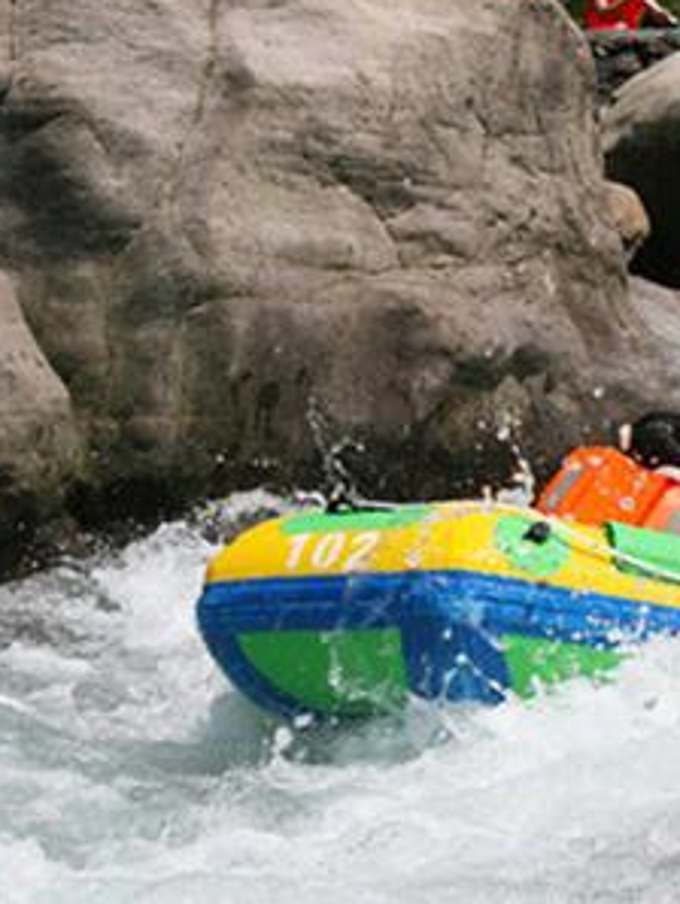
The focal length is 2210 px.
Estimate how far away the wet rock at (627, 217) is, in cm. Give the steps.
Edge pixels: (608, 181), (636, 251)
Actual span: about 40.4 cm
Apparent span = sqrt((636 - 608)^2 + (251 - 181)^2) = 75 px
Depth = focal length * actual span / apparent span = 2210 * 40.4 / 75 = 1190.5 cm
